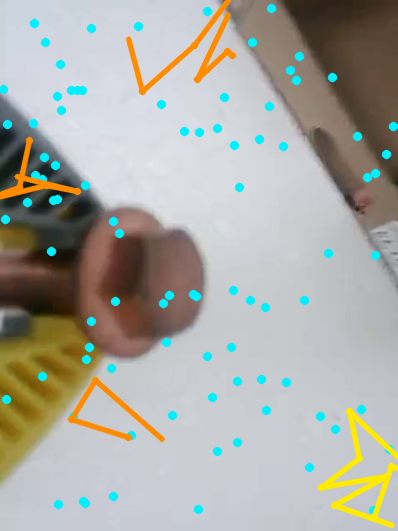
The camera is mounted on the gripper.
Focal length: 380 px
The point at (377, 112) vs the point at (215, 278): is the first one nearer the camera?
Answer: yes
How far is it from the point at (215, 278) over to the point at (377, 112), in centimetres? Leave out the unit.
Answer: 19
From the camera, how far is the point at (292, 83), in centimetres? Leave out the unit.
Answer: 30
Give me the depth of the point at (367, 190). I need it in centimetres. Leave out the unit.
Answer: 31
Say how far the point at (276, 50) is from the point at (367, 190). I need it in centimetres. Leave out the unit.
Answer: 13
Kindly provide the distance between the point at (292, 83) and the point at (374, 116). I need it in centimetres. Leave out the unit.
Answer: 7
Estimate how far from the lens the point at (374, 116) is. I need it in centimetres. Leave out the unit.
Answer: 29
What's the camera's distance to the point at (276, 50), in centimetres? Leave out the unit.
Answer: 30
